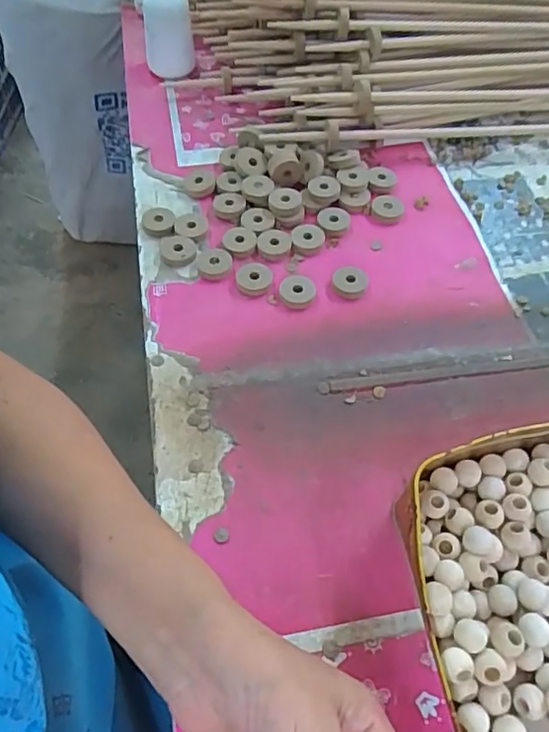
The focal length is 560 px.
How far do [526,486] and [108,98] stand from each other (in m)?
1.01

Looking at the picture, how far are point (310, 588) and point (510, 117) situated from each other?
1.923ft

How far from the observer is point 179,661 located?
10.85 inches

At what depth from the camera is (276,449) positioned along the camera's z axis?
0.45m

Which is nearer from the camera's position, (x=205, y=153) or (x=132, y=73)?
(x=205, y=153)

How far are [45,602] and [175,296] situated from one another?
0.29 m

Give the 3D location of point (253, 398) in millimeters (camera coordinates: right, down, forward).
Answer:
(-18, 27, 482)

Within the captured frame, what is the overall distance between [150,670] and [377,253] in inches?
16.86

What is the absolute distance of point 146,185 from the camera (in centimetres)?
65.4

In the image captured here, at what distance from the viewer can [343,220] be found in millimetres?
598

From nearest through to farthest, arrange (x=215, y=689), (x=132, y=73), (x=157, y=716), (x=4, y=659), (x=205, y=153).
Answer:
(x=4, y=659) → (x=215, y=689) → (x=157, y=716) → (x=205, y=153) → (x=132, y=73)

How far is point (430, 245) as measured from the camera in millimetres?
580

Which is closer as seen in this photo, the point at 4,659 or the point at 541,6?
the point at 4,659

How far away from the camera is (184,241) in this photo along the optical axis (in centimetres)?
58.2

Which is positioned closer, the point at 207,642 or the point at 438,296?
the point at 207,642

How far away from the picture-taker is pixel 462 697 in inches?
13.26

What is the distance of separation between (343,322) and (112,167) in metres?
0.89

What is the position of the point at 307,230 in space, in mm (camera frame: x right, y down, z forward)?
(35, -142, 589)

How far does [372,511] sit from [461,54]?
1.843 feet

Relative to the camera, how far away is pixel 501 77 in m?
0.67

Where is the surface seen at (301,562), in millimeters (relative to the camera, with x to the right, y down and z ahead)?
(19, 140, 401)

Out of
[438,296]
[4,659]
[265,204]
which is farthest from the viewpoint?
[265,204]

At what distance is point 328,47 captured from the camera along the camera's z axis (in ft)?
2.19
